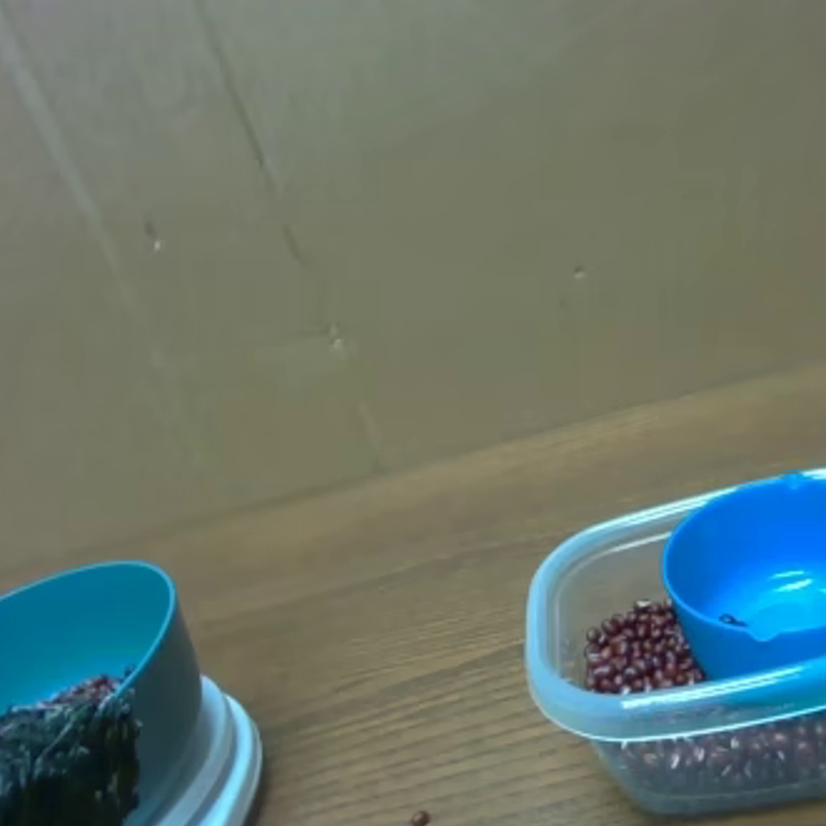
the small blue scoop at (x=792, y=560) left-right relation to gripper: right
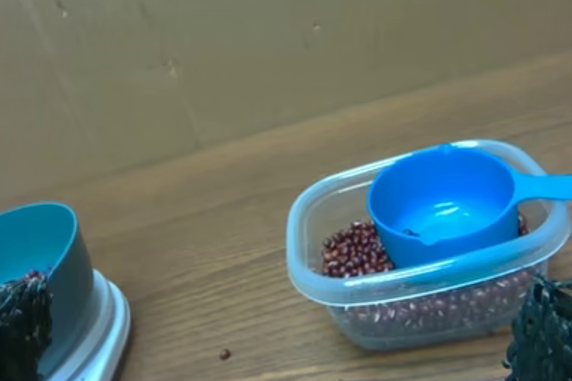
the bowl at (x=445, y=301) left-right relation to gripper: right
